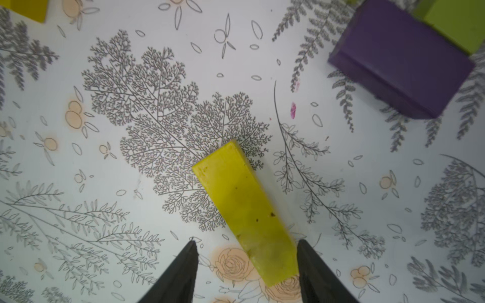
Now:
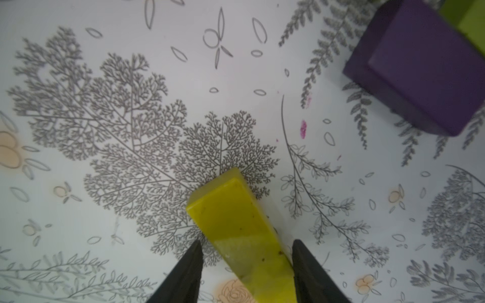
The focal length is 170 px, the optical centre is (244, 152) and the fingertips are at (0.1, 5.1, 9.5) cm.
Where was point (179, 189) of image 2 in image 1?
[189, 155]
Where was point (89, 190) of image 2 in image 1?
[122, 149]
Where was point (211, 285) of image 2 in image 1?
[209, 250]
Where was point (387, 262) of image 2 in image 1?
[383, 254]
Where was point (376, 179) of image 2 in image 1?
[365, 162]
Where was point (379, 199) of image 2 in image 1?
[370, 183]
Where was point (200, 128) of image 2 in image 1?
[208, 105]
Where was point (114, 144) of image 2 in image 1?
[144, 114]
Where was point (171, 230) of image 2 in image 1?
[179, 191]
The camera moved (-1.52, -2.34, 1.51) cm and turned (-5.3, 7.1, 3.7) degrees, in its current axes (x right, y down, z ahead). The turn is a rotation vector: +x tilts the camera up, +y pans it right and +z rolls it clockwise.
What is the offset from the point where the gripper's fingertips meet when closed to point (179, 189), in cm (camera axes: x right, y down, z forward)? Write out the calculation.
Same point in image 1: (189, 155)
Lens distortion: small
Corrected for the turn = (189, 155) rotated by (5.3, -7.1, -3.7) degrees = (164, 143)
Disparity in y = 143 - 189 = -46 px
Pixels from centre = 143 - 152 = -9 px
Depth = (focal length * move down - pixels from centre * move ahead) / disparity = (170 * (-2.34) - (-9) * 1.51) / (-46) = (-397.8 - (-13.59)) / (-46) = -384.21 / (-46) = 8.4 cm
Right of the camera = (x - centre x) * depth / focal length = (179 - 244) * 8.4 / 170 = -3.2 cm
Down from the camera = (y - centre y) * depth / focal length = (189 - 152) * 8.4 / 170 = 1.8 cm
From the fingertips = (right, down, depth) - fingertips = (-3.2, 1.8, 8.4) - (0.1, 5.1, 9.5) = (-3.3, -3.3, -1.1) cm
If I closed now, would that point be between the fingertips? no
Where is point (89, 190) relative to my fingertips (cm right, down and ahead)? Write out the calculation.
Same point in image 1: (122, 149)
Lens distortion: small
Corrected for the turn = (122, 149) rotated by (5.3, -7.1, -3.7) degrees = (86, 142)
Disparity in y = 142 - 190 = -48 px
Pixels from centre = 142 - 152 = -10 px
Depth = (focal length * move down - pixels from centre * move ahead) / disparity = (170 * (-2.34) - (-10) * 1.51) / (-48) = (-397.8 - (-15.1)) / (-48) = -382.7 / (-48) = 8.0 cm
Right of the camera ≈ -7.3 cm
Down from the camera ≈ 1.6 cm
From the fingertips = (right, down, depth) - fingertips = (-7.3, 1.6, 8.0) - (0.1, 5.1, 9.5) = (-7.4, -3.5, -1.5) cm
If I closed now, would that point be between the fingertips? no
